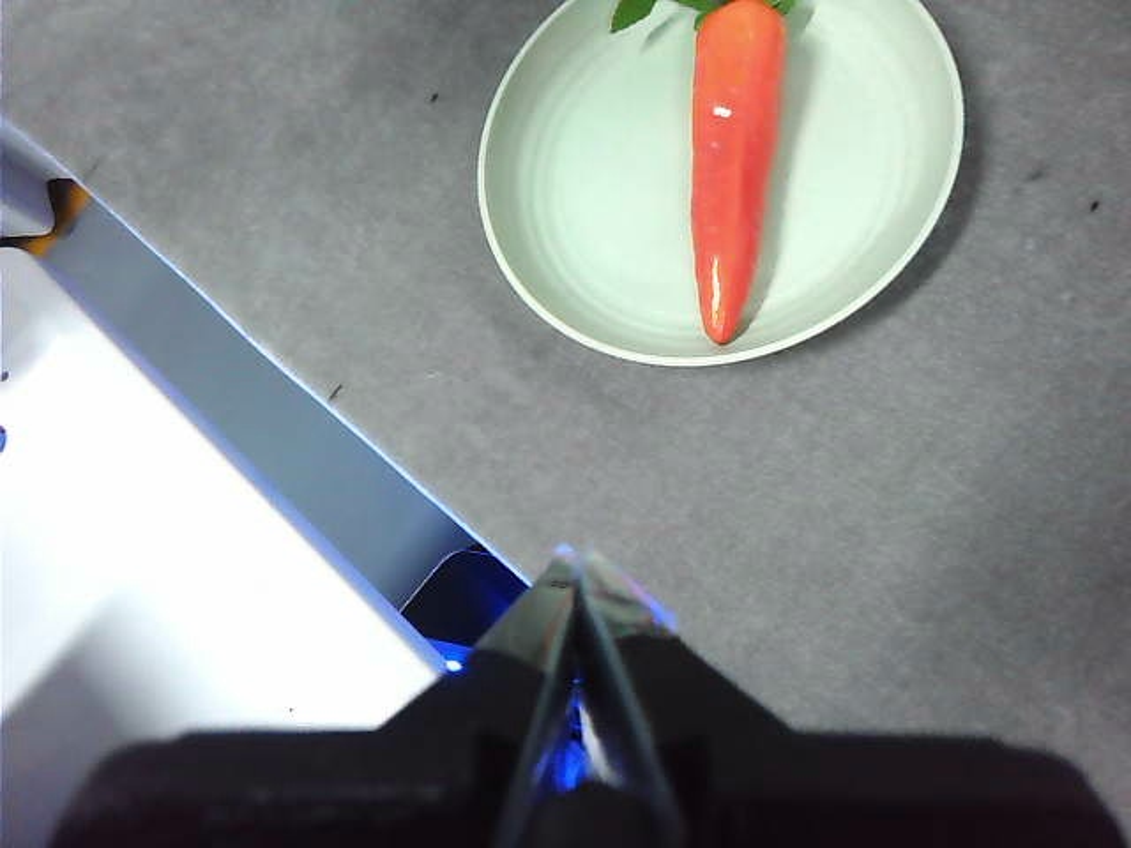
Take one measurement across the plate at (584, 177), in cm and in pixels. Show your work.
Physical size ~ 19.6 cm
Opposite edges: (478, 183), (953, 183)
Size in the image = 953 - 478 = 475 px
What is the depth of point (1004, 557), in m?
0.287
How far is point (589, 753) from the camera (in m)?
0.114
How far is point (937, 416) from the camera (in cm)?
30.5
